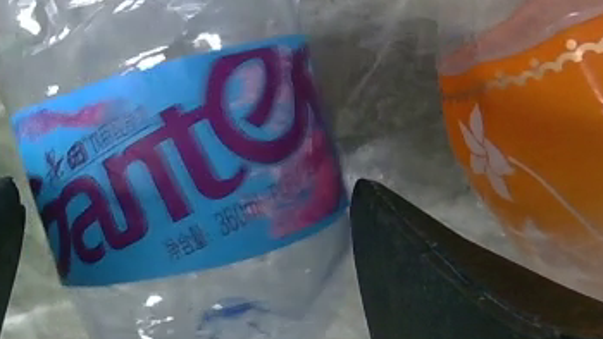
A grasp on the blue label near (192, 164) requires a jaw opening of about 0.040 meters.
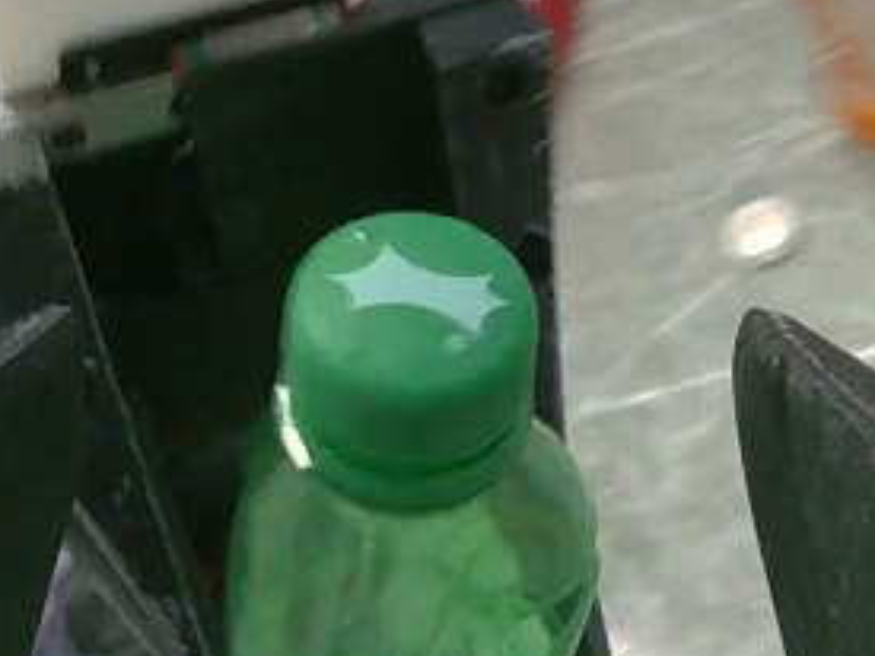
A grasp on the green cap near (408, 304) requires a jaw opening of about 0.030 meters.
